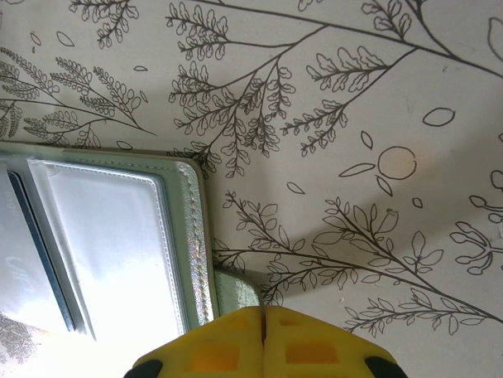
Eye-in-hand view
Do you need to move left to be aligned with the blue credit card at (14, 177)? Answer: Yep
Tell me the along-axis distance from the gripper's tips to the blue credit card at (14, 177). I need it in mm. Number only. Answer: 49
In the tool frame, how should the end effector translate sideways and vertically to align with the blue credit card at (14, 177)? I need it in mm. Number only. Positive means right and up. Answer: (-98, 26)
